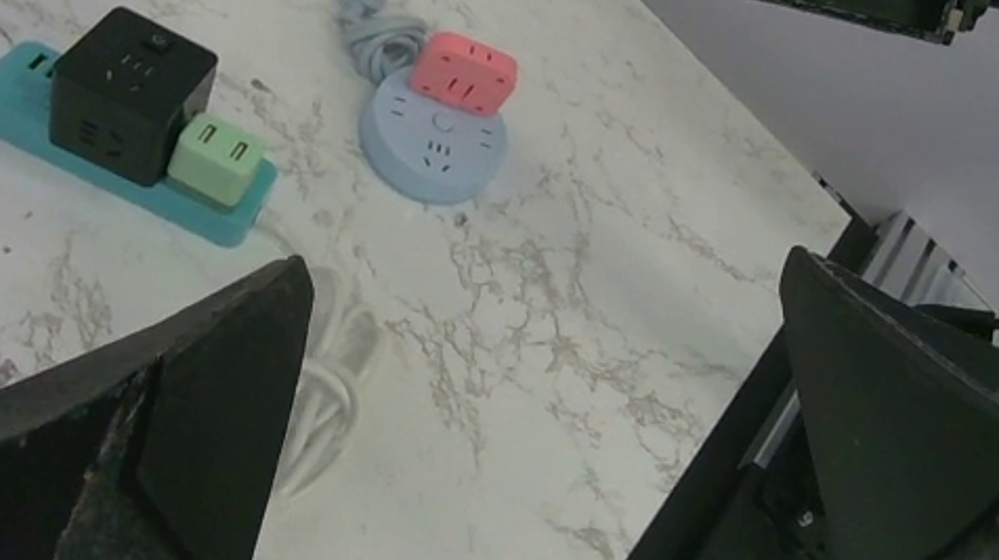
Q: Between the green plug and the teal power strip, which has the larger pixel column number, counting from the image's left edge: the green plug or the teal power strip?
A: the green plug
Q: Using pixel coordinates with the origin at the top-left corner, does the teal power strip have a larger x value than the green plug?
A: no
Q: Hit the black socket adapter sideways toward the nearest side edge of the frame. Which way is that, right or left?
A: left
